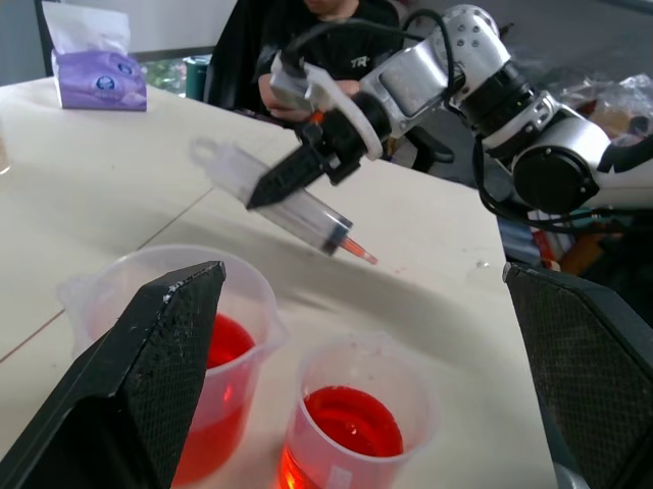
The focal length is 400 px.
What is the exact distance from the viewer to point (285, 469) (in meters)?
0.22

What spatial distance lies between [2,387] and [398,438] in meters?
0.24

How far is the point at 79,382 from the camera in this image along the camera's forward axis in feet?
0.19

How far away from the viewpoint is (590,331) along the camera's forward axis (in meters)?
0.07

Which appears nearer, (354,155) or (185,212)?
(354,155)

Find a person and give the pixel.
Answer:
(307, 42)

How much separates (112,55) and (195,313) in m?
0.65

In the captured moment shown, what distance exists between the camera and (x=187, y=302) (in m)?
0.08

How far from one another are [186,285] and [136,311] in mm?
11

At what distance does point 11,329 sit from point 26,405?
66mm

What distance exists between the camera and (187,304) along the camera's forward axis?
78 mm

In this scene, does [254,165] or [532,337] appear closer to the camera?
[532,337]

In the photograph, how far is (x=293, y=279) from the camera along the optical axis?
384 mm

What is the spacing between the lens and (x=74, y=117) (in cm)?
56.2

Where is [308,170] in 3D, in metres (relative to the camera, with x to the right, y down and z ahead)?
(-0.015, -0.059, 0.319)

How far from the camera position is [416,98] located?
316 mm

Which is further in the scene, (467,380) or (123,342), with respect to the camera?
(467,380)

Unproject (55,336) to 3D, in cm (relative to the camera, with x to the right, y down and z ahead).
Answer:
(-19.2, 6.5, 28.0)
